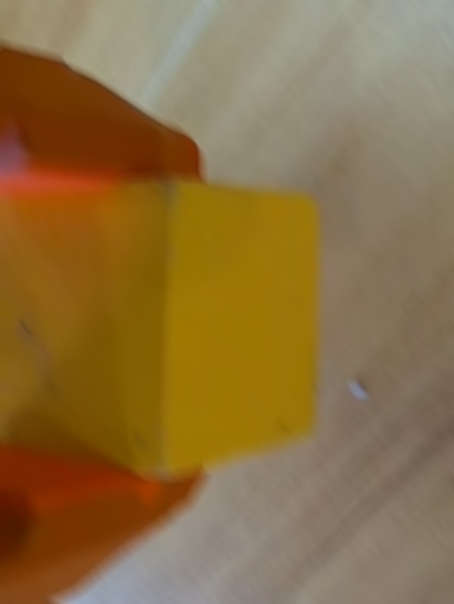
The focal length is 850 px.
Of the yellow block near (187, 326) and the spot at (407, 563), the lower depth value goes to the yellow block near (187, 326).
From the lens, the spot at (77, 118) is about 110 mm away.
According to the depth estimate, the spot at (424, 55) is 153 mm from the camera.
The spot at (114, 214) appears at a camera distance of 125 mm.
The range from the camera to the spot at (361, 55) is 160 mm.
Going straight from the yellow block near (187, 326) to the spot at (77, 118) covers 33 mm.
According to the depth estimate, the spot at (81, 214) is 129 mm from the camera.
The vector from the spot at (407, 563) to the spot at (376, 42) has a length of 103 mm.
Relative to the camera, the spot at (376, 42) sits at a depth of 158 mm.
